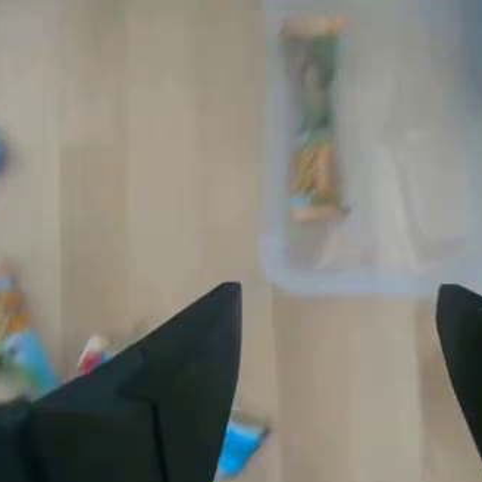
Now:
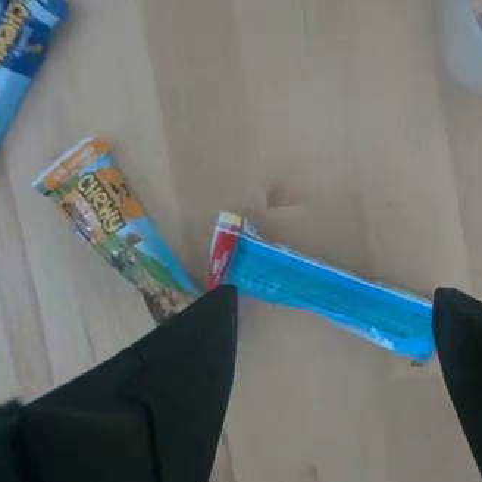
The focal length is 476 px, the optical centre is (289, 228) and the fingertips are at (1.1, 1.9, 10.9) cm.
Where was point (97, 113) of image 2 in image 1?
[9, 241]
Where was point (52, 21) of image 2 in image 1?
out of view
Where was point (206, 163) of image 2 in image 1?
[90, 293]
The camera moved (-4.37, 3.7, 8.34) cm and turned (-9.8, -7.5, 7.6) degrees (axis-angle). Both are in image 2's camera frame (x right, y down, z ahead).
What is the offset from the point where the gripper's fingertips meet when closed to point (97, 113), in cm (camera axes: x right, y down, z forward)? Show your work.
Same point in image 1: (9, 241)
Lens distortion: small
Corrected for the turn = (9, 241) rotated by (9.8, 7.5, -7.6) degrees = (85, 192)
Shift in y = 192 - 113 = 79 px
Pixels from centre = 192 - 228 = -36 px
Depth = (focal length * move down - pixels from centre * move ahead) / shift = (476 * 3.7 - (-36) * 8.34) / 79 = (1761.2 - (-300.24)) / 79 = 2061.44 / 79 = 26.1 cm
Right of the camera = (x - centre x) * depth / focal length = (97 - 289) * 26.1 / 476 = -10.5 cm
Down from the camera = (y - centre y) * depth / focal length = (113 - 228) * 26.1 / 476 = -6.3 cm
Offset = (right, down, depth) - fingertips = (-10.5, -6.3, 26.1) - (1.1, 1.9, 10.9) = (-11.6, -8.2, 15.2) cm
Is that point where the fingertips would close? no
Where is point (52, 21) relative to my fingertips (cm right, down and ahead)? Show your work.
Same point in image 1: out of view, so can't triangulate
Depth ≈ 24.4 cm
Right of the camera ≈ -12.3 cm
Down from the camera ≈ -10.7 cm
Offset = (right, down, depth) - fingertips = (-12.3, -10.7, 24.4) - (1.1, 1.9, 10.9) = (-13.4, -12.6, 13.5) cm
Is that point where the fingertips would close? no
